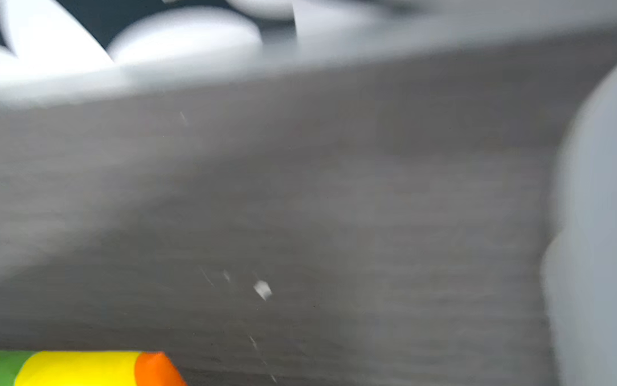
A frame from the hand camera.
**Give me the depth of point (360, 55).
A: 21.7 centimeters B: 14.9 centimeters**
A

**Quick check: how far is point (98, 304) from point (360, 55)?
A: 9.6 centimeters B: 39.9 centimeters C: 19.6 centimeters D: 4.7 centimeters**
C

**How far is point (98, 304) from me, looking through this camera?
A: 43.5 centimeters B: 20.1 centimeters**
B

